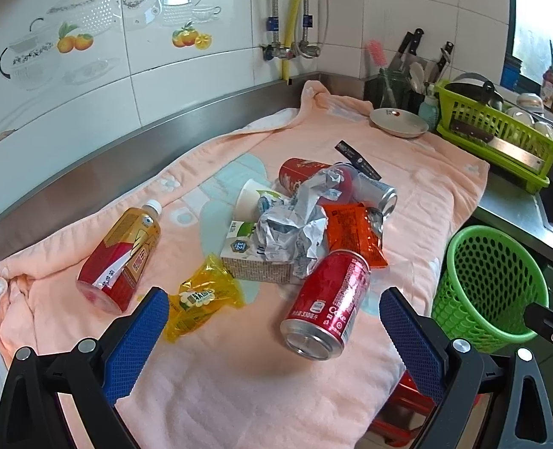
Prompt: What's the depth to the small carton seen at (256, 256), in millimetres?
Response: Approximately 298 millimeters

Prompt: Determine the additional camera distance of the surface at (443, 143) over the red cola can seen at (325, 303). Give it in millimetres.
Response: Approximately 354 millimeters

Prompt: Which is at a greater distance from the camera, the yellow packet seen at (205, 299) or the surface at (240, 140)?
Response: The surface at (240, 140)

